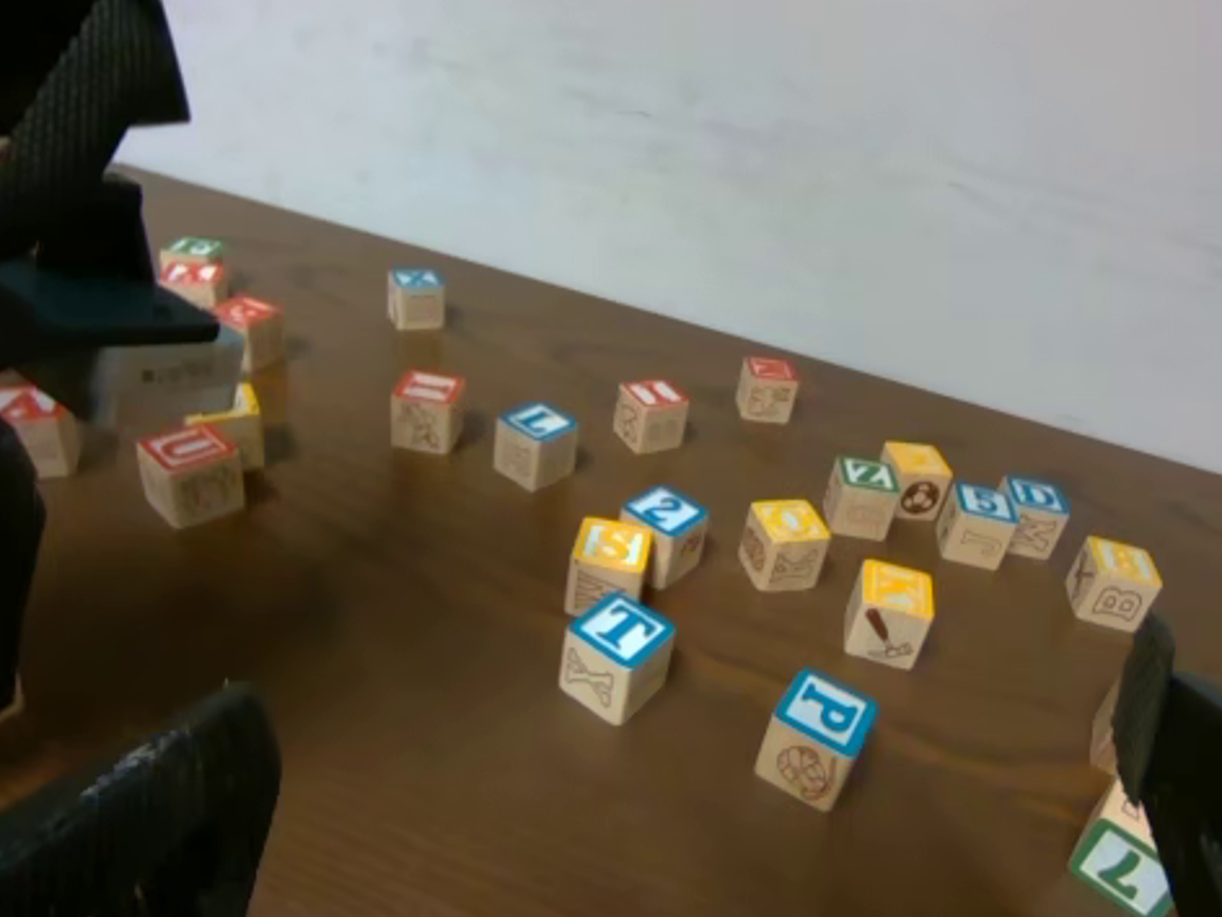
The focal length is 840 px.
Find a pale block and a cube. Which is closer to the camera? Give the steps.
Pale block: pixel (1117, 584), depth ≈ 40.3 cm
Cube: pixel (622, 635), depth ≈ 30.2 cm
Compare the depths: 30.2 < 40.3
Closer to the camera: cube
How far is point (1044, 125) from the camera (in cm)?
52.0
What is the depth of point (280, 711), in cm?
28.6
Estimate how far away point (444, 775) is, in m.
0.277
